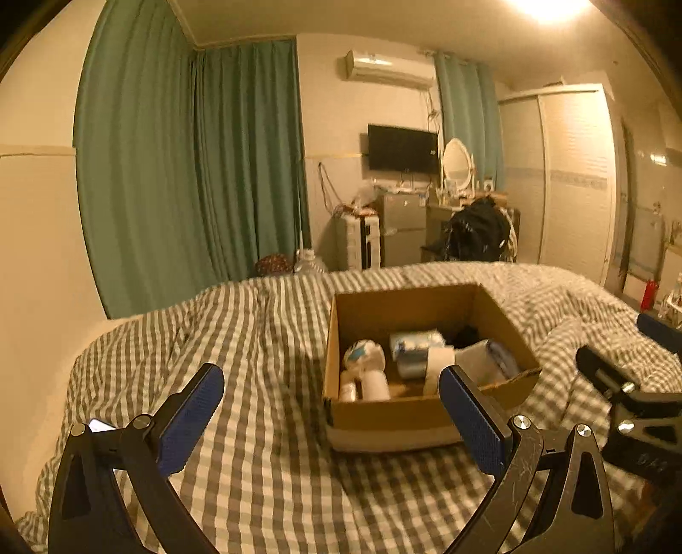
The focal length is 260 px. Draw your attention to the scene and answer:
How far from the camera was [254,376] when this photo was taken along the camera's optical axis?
297mm

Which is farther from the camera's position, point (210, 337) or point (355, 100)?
point (355, 100)

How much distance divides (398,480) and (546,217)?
2.846 m

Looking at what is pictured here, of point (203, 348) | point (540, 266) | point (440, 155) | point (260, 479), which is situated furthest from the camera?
point (440, 155)

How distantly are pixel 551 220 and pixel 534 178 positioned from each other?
19.17 inches

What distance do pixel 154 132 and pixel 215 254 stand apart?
1.253 meters

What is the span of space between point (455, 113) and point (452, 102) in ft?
0.464

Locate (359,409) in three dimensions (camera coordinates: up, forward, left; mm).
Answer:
(-95, 196, -23)

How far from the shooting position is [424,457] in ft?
0.748

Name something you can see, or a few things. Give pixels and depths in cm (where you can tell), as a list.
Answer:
- checked bed cover (264,341): 38.6 cm
- blue-white packet (416,341): 33.9 cm
- open cardboard box (401,416): 19.7 cm
- phone (100,426)

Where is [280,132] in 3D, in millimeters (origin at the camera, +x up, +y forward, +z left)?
(1385, 1951, 440)

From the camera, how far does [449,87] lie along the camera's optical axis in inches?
74.87

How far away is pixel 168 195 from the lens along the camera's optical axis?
4.064 ft

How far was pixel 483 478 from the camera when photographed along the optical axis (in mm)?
183

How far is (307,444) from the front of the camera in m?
0.230

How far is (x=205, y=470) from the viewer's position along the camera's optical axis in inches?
5.94

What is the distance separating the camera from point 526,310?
37.5 cm

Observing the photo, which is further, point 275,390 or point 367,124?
point 367,124
